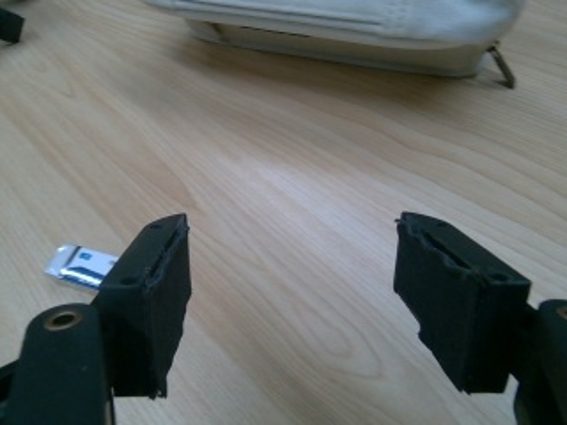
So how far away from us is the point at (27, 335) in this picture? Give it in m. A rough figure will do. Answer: 0.06 meters
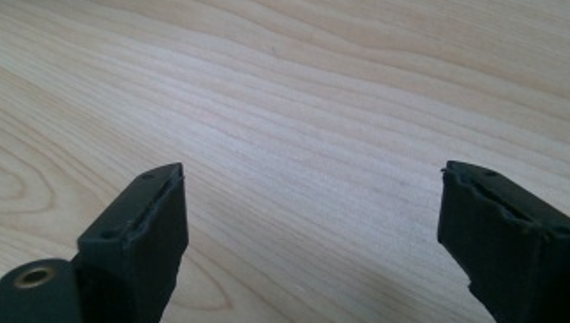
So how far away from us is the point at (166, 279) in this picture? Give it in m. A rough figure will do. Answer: 0.08 meters
